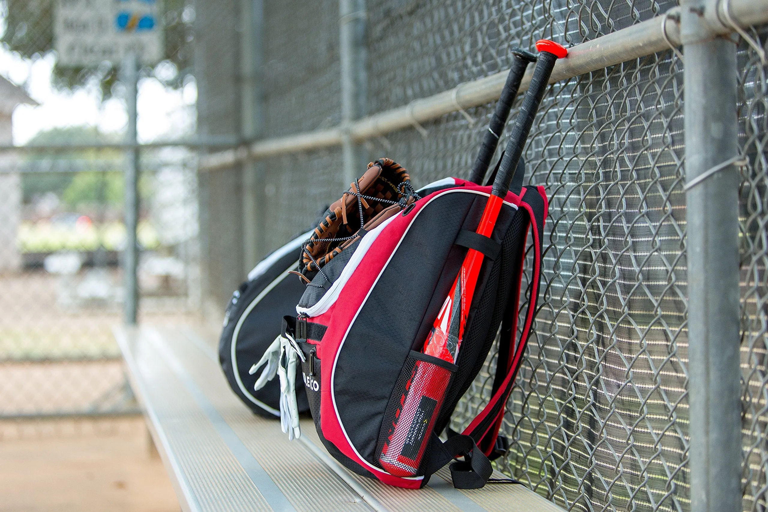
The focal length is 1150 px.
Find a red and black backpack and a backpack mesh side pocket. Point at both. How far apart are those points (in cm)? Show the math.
Red and black backpack: pixel (401, 315), depth ≈ 178.2 cm
Backpack mesh side pocket: pixel (413, 413), depth ≈ 176.8 cm
Gap across the image ≈ 15.1 cm
Depth gap = 178.2 - 176.8 = 1.4 cm
Total distance = sqrt(gap across the image^2 + depth gap^2) = sqrt(15.1^2 + 1.4^2) = 15.2 cm
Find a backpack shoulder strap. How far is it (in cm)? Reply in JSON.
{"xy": [508, 332], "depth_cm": 189.9}
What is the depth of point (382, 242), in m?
1.798
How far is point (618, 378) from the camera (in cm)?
179.8
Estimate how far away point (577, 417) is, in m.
1.900
